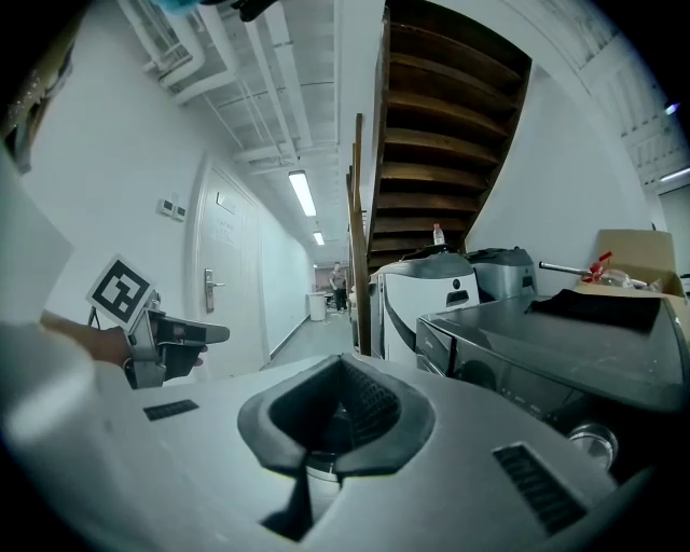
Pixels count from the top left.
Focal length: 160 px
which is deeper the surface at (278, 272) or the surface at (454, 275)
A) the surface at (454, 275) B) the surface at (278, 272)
B
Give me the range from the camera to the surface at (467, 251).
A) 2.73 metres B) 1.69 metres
B
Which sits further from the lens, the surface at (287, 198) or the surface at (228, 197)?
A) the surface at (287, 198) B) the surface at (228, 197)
A
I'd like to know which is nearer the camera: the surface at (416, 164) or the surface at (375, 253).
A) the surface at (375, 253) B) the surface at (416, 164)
B
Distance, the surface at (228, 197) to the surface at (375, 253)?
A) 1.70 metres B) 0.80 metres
A
